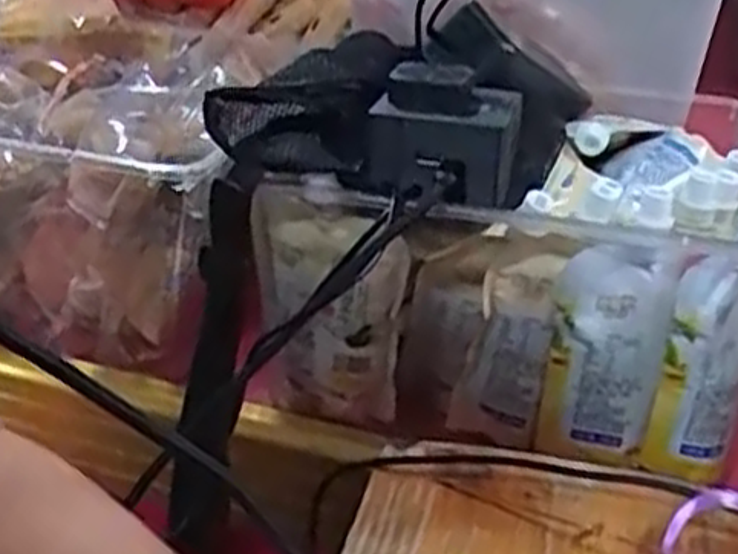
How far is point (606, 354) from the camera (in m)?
0.515
